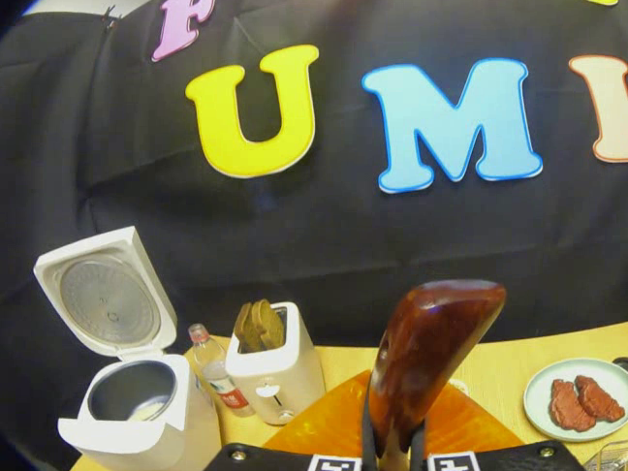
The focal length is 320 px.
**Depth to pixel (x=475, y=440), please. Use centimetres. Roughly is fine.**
7 cm

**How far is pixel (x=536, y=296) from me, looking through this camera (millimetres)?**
551 mm

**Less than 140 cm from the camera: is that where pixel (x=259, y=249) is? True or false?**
True

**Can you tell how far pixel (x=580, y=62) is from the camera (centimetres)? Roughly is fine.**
40 cm

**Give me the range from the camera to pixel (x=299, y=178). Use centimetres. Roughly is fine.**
65 cm

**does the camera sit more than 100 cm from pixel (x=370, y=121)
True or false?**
False

